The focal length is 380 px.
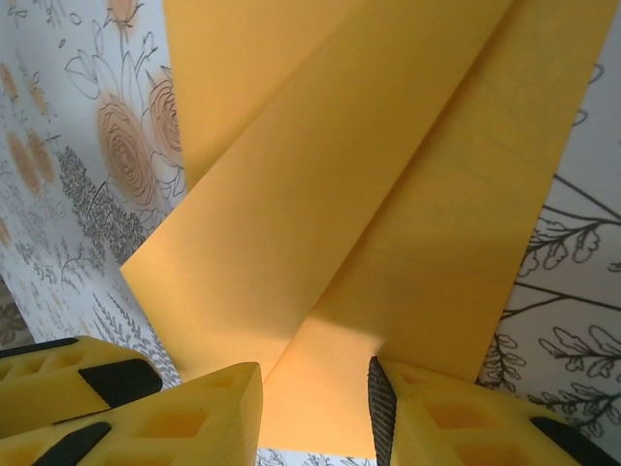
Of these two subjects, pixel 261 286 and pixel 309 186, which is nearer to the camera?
pixel 309 186

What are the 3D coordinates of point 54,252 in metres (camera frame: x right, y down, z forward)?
(-0.185, 0.014, 0.268)

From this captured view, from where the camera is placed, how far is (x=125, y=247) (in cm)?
17.5

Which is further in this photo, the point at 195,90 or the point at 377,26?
the point at 195,90

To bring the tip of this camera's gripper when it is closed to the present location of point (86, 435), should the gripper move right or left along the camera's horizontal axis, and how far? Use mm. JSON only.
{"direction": "left", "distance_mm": 37}

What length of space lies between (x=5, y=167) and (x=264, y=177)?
282 mm

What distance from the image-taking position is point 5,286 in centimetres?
57.2

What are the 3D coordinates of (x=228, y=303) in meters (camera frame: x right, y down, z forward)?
(-0.025, 0.021, 0.110)

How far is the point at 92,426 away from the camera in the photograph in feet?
0.20

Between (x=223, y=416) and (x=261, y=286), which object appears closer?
(x=223, y=416)

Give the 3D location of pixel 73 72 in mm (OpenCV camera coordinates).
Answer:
(-92, -62, 144)

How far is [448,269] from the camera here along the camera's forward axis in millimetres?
72

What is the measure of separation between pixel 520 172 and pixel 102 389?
5.71 inches

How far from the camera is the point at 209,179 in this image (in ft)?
0.31

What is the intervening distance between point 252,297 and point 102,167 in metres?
0.10

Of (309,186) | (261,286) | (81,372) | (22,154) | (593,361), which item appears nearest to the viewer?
(593,361)

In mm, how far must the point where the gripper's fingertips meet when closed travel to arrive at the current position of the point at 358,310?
20

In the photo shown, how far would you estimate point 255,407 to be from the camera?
83 mm

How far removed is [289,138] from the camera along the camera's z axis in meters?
0.08

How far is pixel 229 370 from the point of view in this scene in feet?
0.27

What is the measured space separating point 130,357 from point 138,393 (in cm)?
1.4

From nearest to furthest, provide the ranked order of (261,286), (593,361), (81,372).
1. (593,361)
2. (261,286)
3. (81,372)

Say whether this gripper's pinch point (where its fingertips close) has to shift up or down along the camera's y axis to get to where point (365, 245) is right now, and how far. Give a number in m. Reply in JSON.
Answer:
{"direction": "up", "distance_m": 0.033}

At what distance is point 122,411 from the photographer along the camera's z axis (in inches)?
2.59

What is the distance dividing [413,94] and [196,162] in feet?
0.23

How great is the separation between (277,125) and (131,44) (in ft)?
0.22

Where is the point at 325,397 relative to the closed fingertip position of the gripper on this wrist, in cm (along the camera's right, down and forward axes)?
(0.2, 1.3, 1.9)
